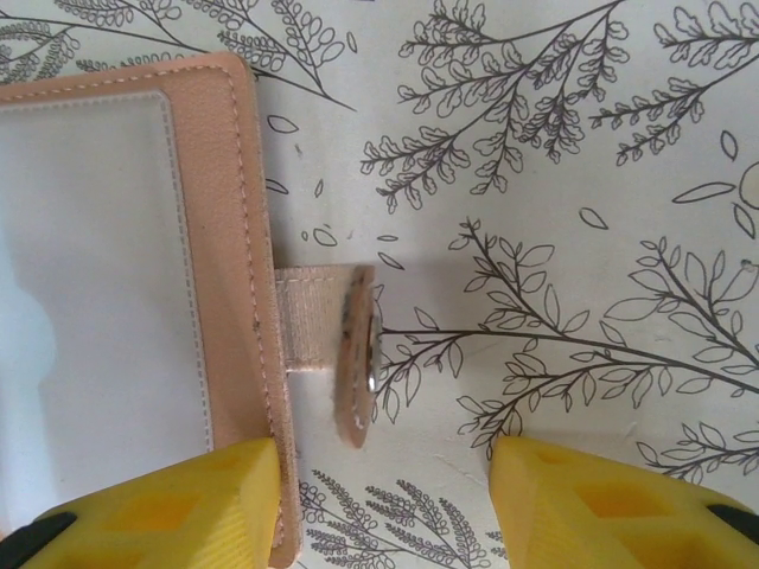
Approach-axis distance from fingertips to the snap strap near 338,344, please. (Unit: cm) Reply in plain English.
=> The approach depth from the fingertips to the snap strap near 338,344 is about 1.1 cm.
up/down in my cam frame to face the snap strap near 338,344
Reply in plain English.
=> To be aimed dead at the snap strap near 338,344, I should move in my camera view up.
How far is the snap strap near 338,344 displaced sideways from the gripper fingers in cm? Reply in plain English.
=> Relative to the jaws, the side-to-side position of the snap strap near 338,344 is 1.0 cm left.
